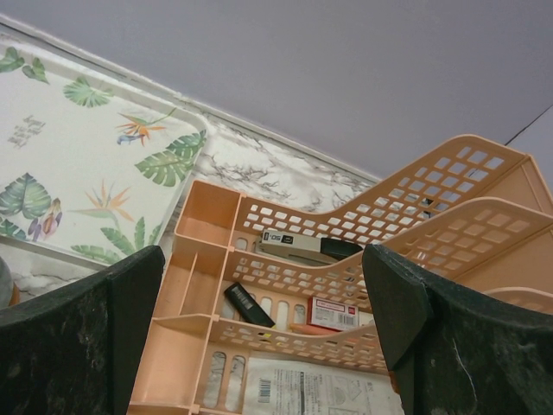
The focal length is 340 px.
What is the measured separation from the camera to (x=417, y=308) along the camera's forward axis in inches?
3.73

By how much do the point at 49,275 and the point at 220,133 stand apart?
34.5 centimetres

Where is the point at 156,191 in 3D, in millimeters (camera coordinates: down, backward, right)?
(-25, -493, -176)

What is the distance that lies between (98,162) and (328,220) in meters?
0.34

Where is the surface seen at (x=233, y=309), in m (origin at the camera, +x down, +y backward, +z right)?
(0.128, -0.436, -0.057)

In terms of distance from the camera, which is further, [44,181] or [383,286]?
[44,181]

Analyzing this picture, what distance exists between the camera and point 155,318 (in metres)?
0.36

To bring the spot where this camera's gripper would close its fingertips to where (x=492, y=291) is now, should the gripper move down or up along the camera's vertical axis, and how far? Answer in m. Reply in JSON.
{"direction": "down", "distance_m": 0.040}

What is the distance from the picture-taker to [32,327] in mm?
68

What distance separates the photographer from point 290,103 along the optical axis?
1.994 ft

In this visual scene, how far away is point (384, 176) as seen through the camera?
2.236ft

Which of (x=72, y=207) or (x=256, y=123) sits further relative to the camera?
(x=256, y=123)

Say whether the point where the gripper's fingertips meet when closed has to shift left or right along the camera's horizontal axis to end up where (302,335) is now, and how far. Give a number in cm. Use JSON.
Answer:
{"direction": "right", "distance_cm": 3.2}

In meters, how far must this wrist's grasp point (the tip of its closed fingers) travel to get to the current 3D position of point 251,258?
0.25

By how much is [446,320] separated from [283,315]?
1.279 feet

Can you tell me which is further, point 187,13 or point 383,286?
point 187,13

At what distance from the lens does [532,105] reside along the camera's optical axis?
516mm

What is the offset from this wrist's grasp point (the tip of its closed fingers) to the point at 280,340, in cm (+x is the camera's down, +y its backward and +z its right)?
(12.4, -22.0, 0.9)

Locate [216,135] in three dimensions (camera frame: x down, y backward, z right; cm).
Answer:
(-13.1, -60.3, -10.9)

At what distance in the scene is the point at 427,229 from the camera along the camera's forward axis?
1.044 feet

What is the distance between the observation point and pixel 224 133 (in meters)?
0.61

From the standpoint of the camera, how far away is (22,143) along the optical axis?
1.525 feet

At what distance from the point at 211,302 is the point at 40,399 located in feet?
1.09

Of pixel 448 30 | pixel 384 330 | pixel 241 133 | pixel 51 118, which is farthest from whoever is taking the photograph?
pixel 241 133

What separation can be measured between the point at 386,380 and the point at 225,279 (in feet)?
0.77

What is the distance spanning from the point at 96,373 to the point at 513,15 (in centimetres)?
58.0

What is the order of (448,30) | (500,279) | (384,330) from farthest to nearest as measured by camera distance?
(448,30)
(500,279)
(384,330)
